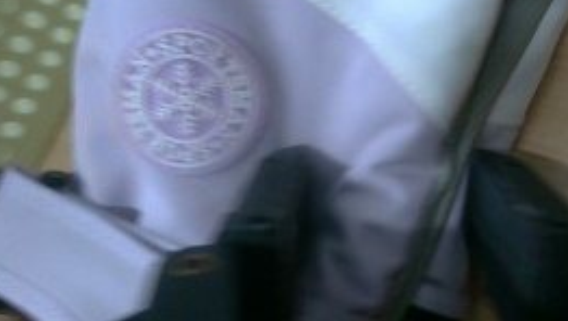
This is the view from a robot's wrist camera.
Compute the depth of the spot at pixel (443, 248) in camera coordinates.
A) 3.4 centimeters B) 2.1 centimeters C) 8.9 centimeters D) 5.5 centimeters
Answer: C) 8.9 centimeters
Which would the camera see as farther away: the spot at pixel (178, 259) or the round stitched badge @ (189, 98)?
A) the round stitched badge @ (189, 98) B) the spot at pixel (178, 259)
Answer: A) the round stitched badge @ (189, 98)
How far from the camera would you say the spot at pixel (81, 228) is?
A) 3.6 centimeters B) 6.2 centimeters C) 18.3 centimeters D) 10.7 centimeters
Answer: D) 10.7 centimeters
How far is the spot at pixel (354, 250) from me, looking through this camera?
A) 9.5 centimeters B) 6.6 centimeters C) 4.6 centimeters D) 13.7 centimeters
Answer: A) 9.5 centimeters
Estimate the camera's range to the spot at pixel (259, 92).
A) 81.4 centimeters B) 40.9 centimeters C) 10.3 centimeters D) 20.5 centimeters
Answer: C) 10.3 centimeters
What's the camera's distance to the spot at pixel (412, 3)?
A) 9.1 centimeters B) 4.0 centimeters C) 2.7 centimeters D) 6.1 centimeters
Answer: A) 9.1 centimeters
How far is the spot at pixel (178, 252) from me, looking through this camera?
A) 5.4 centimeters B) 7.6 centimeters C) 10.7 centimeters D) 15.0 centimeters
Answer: B) 7.6 centimeters
